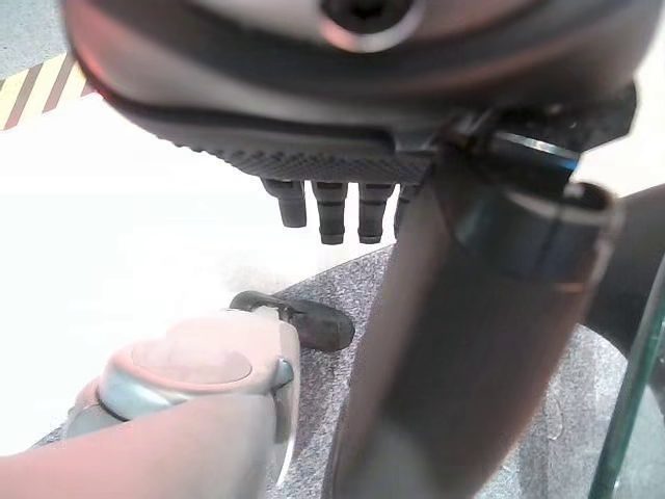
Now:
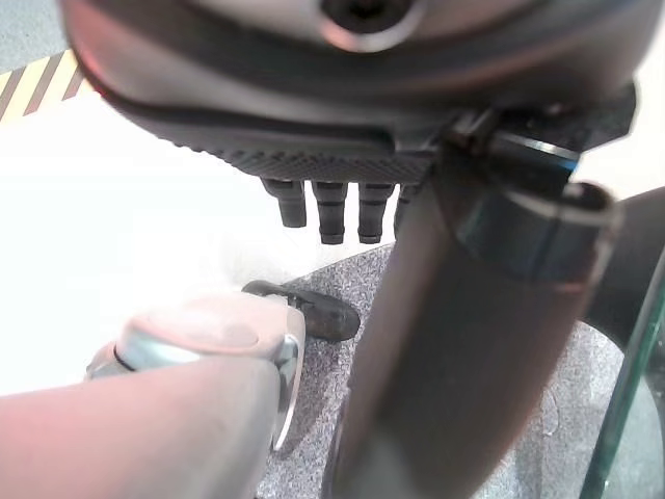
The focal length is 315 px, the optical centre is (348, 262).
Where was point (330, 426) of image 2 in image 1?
[328, 438]
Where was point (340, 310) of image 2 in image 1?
[333, 319]
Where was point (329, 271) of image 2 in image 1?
[322, 279]
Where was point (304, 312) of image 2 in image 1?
[297, 324]
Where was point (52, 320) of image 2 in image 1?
[40, 339]
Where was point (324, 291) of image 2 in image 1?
[317, 299]
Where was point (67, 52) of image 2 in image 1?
[48, 65]
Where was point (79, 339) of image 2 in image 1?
[68, 357]
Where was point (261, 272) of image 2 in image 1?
[252, 282]
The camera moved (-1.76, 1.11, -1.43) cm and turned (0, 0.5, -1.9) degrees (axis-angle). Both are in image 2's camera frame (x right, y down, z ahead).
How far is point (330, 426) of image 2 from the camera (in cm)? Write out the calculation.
Match in image 1: (328, 438)
Lens distortion: small
Without the rotation = (328, 438) rotated by (0, -0.5, 1.9) degrees = (319, 437)
Shift in x = 319 - 330 = -11 px
Pixels from centre = 319 - 348 = -29 px
Depth = (focal length · move right - pixels from centre · move ahead) / shift = (315 · (-1.76) - (-29) · (-1.43)) / (-11) = (-554.4 - 41.47) / (-11) = -595.87 / (-11) = 54.2 cm
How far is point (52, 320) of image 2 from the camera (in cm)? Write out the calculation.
Match in image 1: (40, 339)
Lens distortion: small
Without the rotation = (40, 339) rotated by (0, -0.5, 1.9) degrees = (32, 329)
Shift in x = 32 - 52 = -20 px
Pixels from centre = 32 - 348 = -316 px
Depth = (focal length · move right - pixels from centre · move ahead) / shift = (315 · (-1.76) - (-316) · (-1.43)) / (-20) = (-554.4 - 451.88) / (-20) = -1006.28 / (-20) = 50.3 cm
